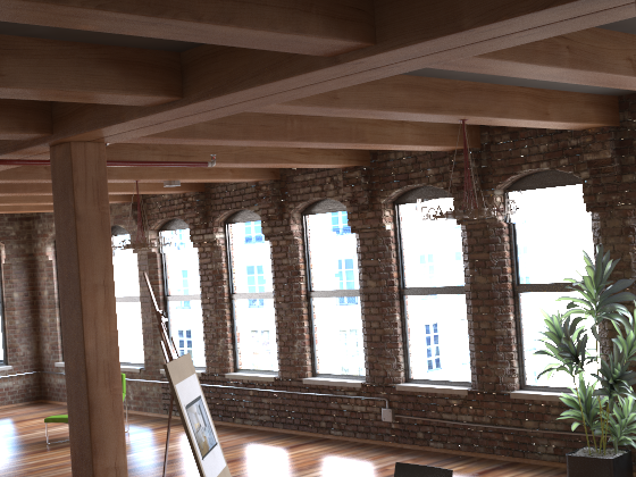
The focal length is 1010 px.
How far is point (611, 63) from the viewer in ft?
20.4

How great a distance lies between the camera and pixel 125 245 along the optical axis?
34.4 feet

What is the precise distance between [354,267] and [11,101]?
593 cm

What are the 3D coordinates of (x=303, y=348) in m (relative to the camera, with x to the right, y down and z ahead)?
(-0.18, 1.34, 12.28)

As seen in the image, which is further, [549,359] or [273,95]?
[549,359]

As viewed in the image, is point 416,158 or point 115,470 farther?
point 416,158

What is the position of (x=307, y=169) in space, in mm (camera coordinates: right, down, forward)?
(-135, -813, 11980)

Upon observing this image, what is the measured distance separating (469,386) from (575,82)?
195 inches

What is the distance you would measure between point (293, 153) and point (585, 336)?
3.50 m

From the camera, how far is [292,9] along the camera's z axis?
14.2 feet

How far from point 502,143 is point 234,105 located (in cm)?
477

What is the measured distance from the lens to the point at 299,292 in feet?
40.3

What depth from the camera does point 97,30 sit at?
3.93 m

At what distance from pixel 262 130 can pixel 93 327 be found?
2.25m

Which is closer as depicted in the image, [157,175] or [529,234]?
[529,234]

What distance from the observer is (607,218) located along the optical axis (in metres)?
9.37

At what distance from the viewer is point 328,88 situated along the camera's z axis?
5556 millimetres

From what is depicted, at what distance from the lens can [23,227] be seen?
16630mm

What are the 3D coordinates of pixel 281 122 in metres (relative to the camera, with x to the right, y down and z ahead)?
(-0.31, -0.96, 8.31)

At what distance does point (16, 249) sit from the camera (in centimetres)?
1652

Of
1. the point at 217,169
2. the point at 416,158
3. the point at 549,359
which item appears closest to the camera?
the point at 549,359

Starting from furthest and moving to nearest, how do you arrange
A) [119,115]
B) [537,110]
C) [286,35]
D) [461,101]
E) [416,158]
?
[416,158] > [537,110] > [461,101] > [119,115] > [286,35]

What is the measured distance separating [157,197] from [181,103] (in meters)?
8.46
